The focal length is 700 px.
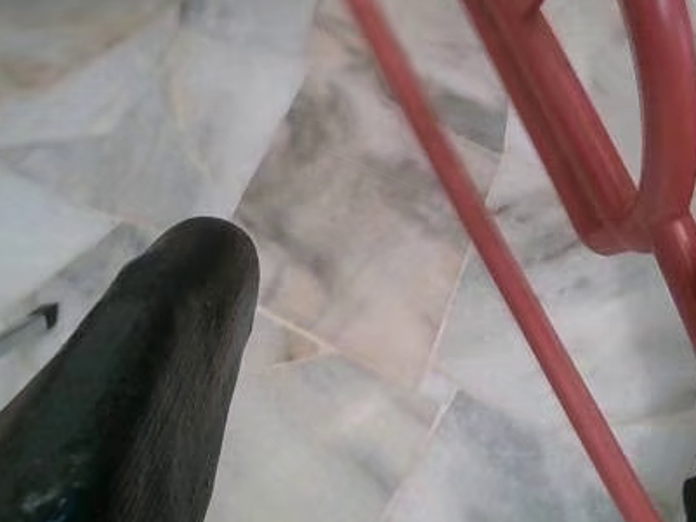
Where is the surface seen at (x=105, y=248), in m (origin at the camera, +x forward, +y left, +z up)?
(0.938, 0.307, 0.016)

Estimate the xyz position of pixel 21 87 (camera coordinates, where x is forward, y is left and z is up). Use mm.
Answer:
(1056, 464, 250)

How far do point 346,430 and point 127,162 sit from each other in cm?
47.5

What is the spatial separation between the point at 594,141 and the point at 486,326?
72.4 cm

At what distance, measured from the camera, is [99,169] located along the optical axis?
986mm

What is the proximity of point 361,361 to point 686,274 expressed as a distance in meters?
0.74

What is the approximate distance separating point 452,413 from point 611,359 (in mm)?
196

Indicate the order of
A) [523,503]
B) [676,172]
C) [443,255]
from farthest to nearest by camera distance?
[443,255], [523,503], [676,172]

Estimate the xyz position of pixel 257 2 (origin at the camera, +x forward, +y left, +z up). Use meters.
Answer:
(1.067, 0.134, 0.390)

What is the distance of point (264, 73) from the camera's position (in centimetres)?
101.4

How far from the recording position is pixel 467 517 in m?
0.75

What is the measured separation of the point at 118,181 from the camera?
0.97 m

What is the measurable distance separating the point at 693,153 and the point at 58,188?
0.99 m

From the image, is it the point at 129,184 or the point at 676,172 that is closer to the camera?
the point at 676,172

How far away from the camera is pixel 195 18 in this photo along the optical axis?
3.507 feet

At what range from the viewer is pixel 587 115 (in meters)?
0.12

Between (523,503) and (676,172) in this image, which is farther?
(523,503)

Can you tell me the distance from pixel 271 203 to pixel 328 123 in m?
0.14

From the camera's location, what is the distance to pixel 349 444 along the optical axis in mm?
798

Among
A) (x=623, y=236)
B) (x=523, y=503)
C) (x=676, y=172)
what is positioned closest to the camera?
(x=676, y=172)

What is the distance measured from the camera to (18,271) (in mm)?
940

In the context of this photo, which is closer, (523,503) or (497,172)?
(523,503)

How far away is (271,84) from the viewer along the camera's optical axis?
1006mm
